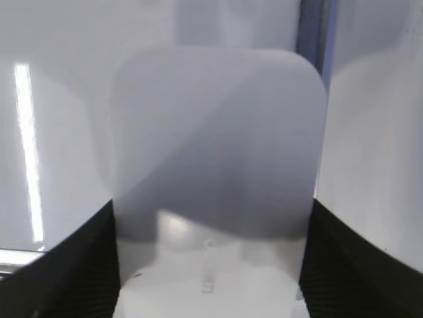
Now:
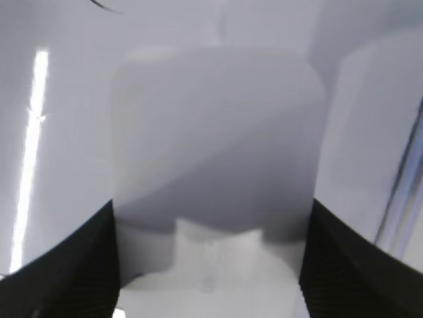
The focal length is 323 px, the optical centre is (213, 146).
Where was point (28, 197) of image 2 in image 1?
out of view
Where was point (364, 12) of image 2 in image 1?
out of view
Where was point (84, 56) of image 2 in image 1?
out of view
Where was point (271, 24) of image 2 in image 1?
out of view
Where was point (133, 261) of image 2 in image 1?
moved
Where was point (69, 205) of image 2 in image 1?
out of view
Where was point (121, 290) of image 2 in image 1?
moved
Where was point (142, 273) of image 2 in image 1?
moved
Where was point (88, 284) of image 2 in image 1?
on the gripper
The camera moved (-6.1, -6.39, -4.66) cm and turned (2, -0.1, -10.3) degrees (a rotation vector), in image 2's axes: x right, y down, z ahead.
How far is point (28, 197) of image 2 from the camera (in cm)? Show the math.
In image 1: out of view, so can't triangulate
Depth by eye ≈ 25.4 cm
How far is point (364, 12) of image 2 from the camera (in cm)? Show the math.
In image 1: out of view, so can't triangulate
Depth by eye ≈ 17.8 cm
